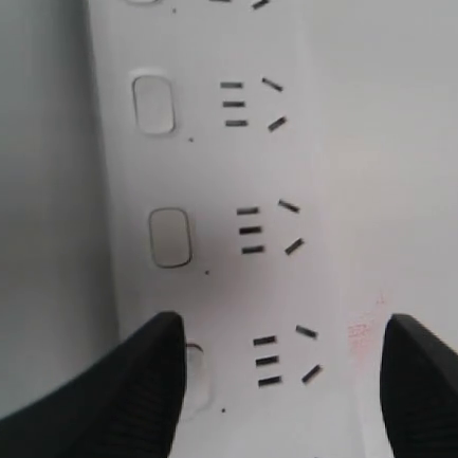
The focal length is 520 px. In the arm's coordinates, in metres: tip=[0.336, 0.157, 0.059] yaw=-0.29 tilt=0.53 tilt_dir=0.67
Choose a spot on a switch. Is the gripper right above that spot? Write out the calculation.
Switch: at (169, 226)
Where the gripper would land: (237, 352)
Offset right in the image ~ -0.022 m
Offset up in the image ~ 0.037 m
Image right, in the arm's axes = (cos(yaw), sin(yaw)) = (cos(-0.29), sin(-0.29)) = (0.958, -0.286)
Image up, in the arm's axes = (-sin(yaw), cos(yaw)) = (0.286, 0.958)
Move = offset right * image right + offset up * image up = -0.022 * (0.958, -0.286) + 0.037 * (0.286, 0.958) = (-0.010, 0.042) m
Target = tip + move = (0.336, 0.157) + (-0.010, 0.042) = (0.326, 0.199) m
Length of the move = sqrt((-0.010)**2 + 0.042**2) = 0.043 m
Lined up (within 0.02 m)? 0.043 >= 0.02, so no
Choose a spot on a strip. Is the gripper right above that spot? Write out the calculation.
Strip: at (317, 369)
Where the gripper would land: (237, 352)
Offset right in the image ~ 0.027 m
Offset up in the image ~ -0.007 m
Image right, in the arm's axes = (cos(yaw), sin(yaw)) = (cos(-0.29), sin(-0.29)) = (0.958, -0.286)
Image up, in the arm's axes = (-sin(yaw), cos(yaw)) = (0.286, 0.958)
Move = offset right * image right + offset up * image up = 0.027 * (0.958, -0.286) + (-0.007) * (0.286, 0.958) = (0.024, -0.014) m
Target = tip + move = (0.336, 0.157) + (0.024, -0.014) = (0.360, 0.143) m
Length of the move = sqrt(0.024**2 + (-0.014)**2) = 0.028 m
Lined up (within 0.02 m)? 0.028 >= 0.02, so no
